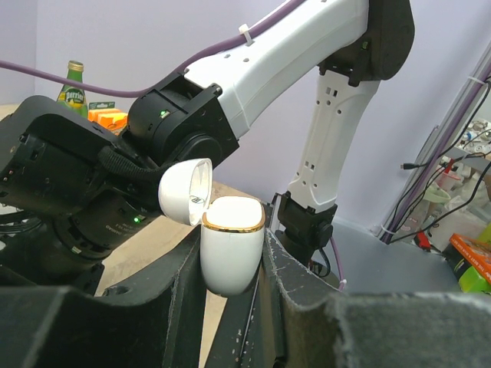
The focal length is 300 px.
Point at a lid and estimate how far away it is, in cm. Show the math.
Location: (185, 185)
Edge pixels: (185, 161), (185, 224)
Apparent span = 224 - 161 = 63 px
Real span ~ 2.6 cm
Depth = focal length * real span / apparent span = 300 * 2.6 / 63 = 12.4 cm
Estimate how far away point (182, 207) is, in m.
0.117
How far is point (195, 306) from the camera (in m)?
0.099
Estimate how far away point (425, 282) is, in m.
0.650
